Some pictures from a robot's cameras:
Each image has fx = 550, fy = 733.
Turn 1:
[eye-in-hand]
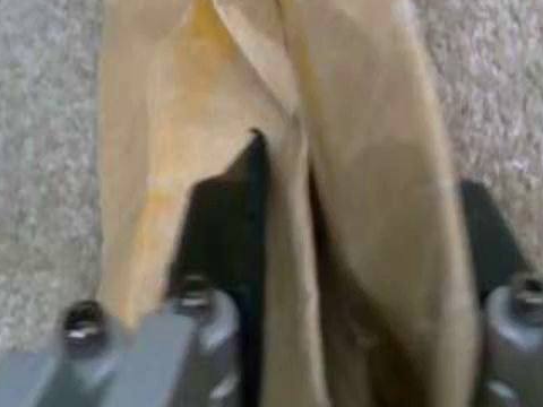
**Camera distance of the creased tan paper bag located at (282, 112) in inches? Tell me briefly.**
About 4.9in.

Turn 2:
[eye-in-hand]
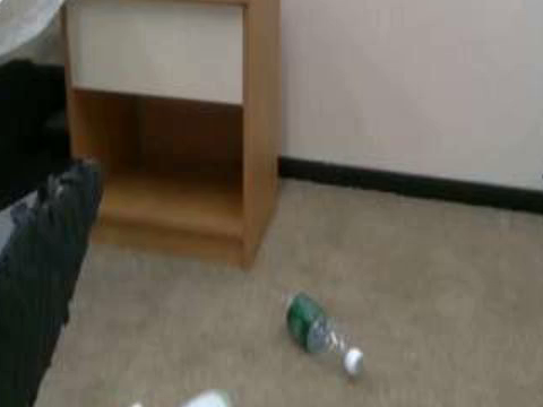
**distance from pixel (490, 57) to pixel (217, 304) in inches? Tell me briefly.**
About 30.3in apart.

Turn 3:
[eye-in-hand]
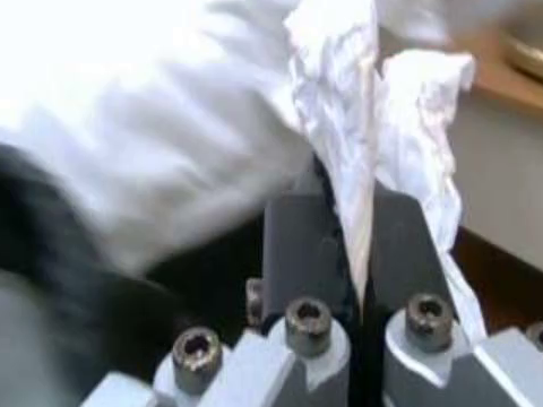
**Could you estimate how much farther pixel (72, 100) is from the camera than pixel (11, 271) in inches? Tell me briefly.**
6.8in farther.

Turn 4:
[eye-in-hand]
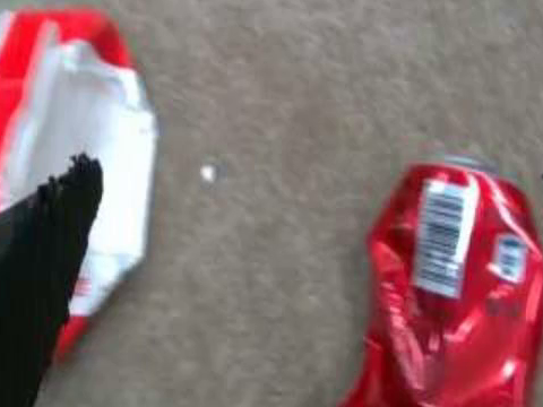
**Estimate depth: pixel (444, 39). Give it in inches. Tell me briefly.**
Somewhere near 11.5in.

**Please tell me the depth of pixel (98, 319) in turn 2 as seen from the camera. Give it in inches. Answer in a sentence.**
It's about 40.8in away.

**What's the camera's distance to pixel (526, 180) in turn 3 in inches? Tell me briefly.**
24.6in.

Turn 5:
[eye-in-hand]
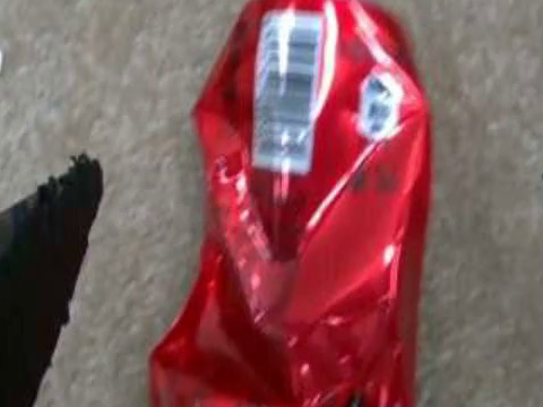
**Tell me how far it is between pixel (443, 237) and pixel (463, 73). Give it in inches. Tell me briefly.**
About 1.9in.

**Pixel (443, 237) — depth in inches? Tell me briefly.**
Somewhere near 7.5in.

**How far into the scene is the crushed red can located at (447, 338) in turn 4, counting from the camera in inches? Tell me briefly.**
About 8.1in.

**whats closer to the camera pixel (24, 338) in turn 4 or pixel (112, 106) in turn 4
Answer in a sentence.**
That's pixel (24, 338) in turn 4.

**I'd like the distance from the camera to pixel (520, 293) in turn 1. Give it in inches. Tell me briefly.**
Roughly 3.3in.

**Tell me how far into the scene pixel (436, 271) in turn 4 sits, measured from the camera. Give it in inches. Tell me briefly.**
About 8.3in.

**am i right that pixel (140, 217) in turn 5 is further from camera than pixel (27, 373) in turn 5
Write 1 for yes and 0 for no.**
1

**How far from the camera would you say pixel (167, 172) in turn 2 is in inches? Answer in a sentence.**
It's roughly 53.7in from the lens.

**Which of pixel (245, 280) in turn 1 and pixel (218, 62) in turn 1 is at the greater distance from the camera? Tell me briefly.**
Pixel (218, 62) in turn 1, I'd say.

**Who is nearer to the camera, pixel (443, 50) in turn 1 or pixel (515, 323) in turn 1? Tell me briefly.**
Closer: pixel (515, 323) in turn 1

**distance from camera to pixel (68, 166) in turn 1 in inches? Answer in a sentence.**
Pixel (68, 166) in turn 1 sits about 6.5in away.

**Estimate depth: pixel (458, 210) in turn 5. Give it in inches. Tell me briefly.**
7.6in or so.

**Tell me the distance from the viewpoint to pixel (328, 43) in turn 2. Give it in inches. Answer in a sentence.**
The depth is 53.6in.

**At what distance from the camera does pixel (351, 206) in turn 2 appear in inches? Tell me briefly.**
Close to 54.4in.

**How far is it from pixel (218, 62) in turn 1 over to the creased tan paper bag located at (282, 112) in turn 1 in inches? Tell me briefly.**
Estimated: 0.8in.

